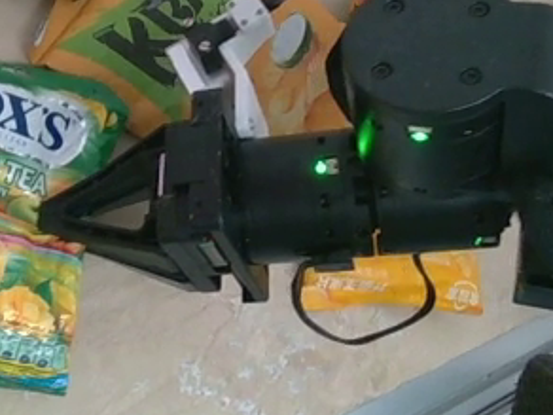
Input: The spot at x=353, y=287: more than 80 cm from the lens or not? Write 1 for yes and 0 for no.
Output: 0
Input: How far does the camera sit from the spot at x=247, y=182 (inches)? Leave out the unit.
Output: 12.4
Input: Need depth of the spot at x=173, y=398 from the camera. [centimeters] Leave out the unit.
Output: 39.9
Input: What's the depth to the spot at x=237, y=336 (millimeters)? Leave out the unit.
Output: 430
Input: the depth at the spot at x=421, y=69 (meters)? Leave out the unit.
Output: 0.255
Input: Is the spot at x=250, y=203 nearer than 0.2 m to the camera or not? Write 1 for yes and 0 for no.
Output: 0
